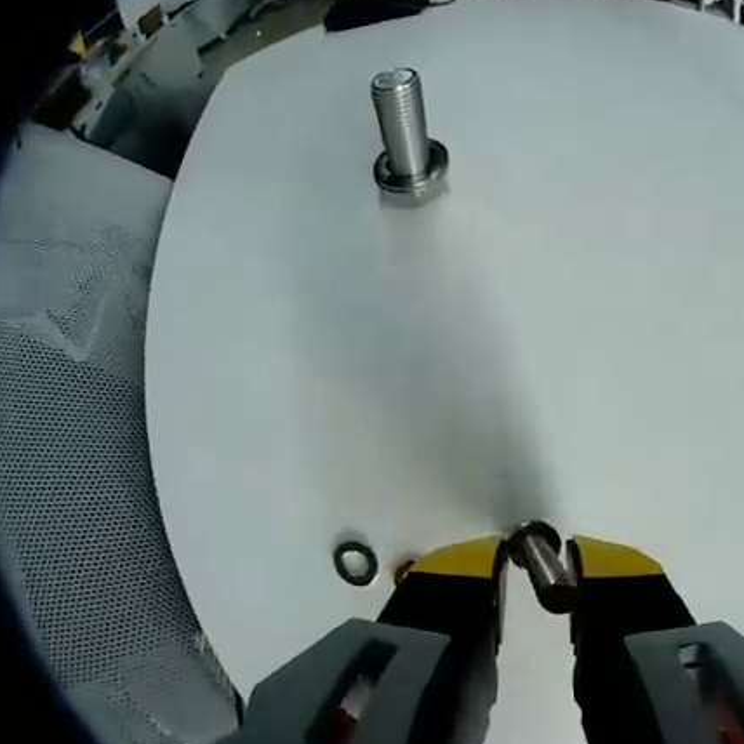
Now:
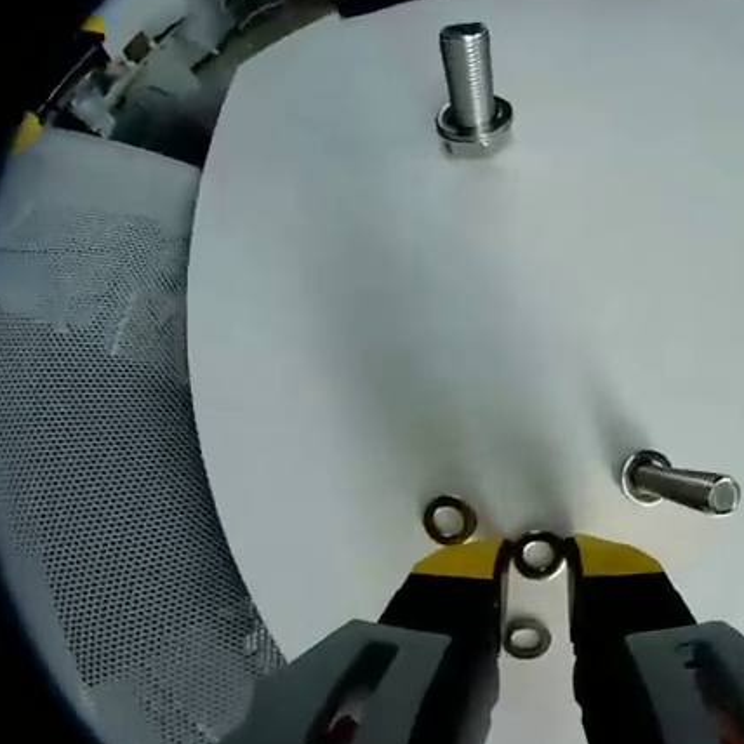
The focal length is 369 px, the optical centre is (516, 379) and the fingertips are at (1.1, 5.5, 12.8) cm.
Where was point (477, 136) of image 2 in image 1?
[409, 185]
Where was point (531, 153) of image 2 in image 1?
[465, 201]
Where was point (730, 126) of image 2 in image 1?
[691, 172]
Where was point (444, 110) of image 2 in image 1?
[380, 156]
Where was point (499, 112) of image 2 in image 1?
[434, 158]
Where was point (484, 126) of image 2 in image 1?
[417, 175]
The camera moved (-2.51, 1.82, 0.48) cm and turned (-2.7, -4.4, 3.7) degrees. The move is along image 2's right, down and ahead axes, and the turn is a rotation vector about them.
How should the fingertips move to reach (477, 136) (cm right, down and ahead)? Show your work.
In image 1: (409, 185)
Lens distortion: too large to triangulate
Depth ≈ 14.0 cm
Right of the camera ≈ -1.8 cm
Down from the camera ≈ -11.0 cm
Offset = (right, down, depth) − fingertips = (-1.8, -11.0, 14.0) − (1.1, 5.5, 12.8) = (-2.9, -16.5, 1.2) cm
Between the fingers? no
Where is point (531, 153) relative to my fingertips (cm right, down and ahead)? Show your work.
In image 1: (465, 201)
Lens distortion: too large to triangulate
Depth ≈ 15.2 cm
Right of the camera ≈ 0.7 cm
Down from the camera ≈ -10.7 cm
Offset = (right, down, depth) − fingertips = (0.7, -10.7, 15.2) − (1.1, 5.5, 12.8) = (-0.4, -16.2, 2.4) cm
Between the fingers? no
